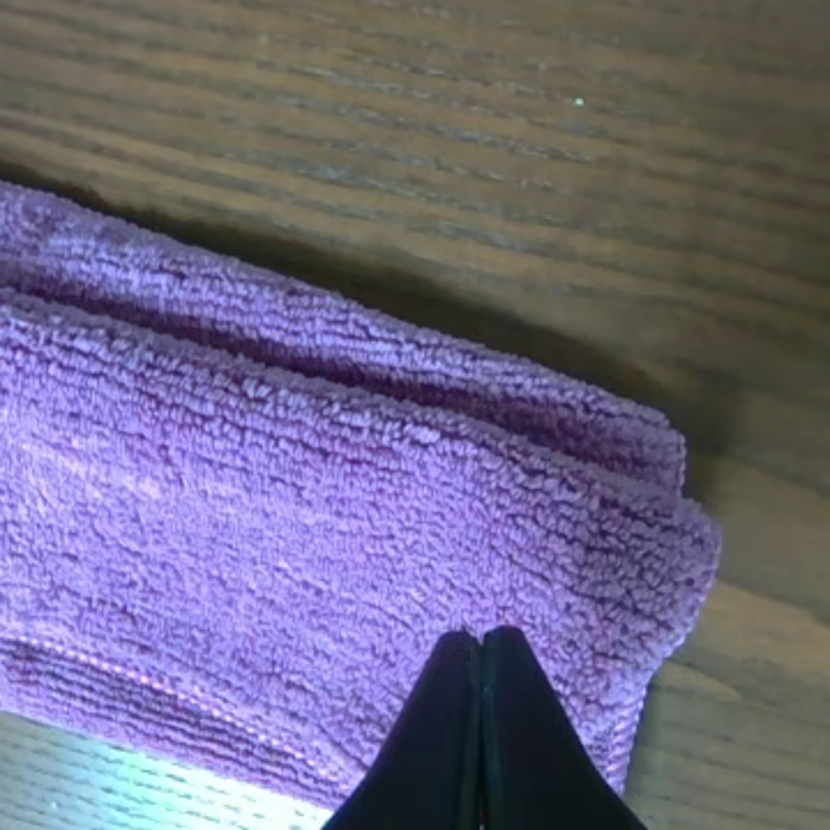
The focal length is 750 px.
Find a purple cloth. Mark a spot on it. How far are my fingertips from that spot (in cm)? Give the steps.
Where the fingertips would meet: at (468, 686), depth ≈ 9.5 cm
Purple cloth: at (141, 487), depth ≈ 14.7 cm
Forward = object depth − fingertip depth = 14.7 − 9.5 = 5.2 cm
Right of the fingertips ≈ -6.4 cm
Down from the fingertips ≈ -2.0 cm
Total distance = √(forward² + right² + down²) = √(5.2² + (-6.4)² + (-2.0)²) = 8.5 cm
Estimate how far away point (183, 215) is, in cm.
17.0
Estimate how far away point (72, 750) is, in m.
0.182
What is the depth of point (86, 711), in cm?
16.2
